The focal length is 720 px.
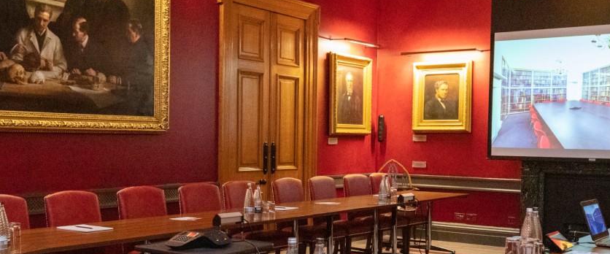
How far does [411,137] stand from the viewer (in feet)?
30.3

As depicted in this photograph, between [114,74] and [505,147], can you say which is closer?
[114,74]

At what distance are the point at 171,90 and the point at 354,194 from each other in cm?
222

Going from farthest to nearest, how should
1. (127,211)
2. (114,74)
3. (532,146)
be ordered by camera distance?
(532,146)
(114,74)
(127,211)

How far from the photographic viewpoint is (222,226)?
15.1ft

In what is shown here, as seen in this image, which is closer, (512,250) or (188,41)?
(512,250)

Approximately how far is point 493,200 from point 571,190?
1.01 m

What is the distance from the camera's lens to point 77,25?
18.6ft

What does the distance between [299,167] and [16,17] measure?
3578 mm

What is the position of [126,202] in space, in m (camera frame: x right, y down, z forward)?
(-1.24, 0.53, 5.04)

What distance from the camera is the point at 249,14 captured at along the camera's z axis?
287 inches

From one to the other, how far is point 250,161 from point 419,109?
268cm

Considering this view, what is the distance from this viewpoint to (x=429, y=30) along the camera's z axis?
9046 mm

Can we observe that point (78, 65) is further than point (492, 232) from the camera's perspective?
No

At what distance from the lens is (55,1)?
5.54 m

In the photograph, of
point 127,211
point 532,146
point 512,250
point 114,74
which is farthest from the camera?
point 532,146

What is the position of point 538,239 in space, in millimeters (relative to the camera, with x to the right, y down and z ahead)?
(1069, 513, 3266)

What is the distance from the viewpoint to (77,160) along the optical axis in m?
5.76

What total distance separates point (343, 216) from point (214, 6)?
279 cm

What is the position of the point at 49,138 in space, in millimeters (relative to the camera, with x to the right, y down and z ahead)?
(-1949, 93, 5575)

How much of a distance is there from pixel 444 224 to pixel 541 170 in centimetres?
147

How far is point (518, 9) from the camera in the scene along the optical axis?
26.5 ft

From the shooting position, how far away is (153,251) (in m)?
3.58
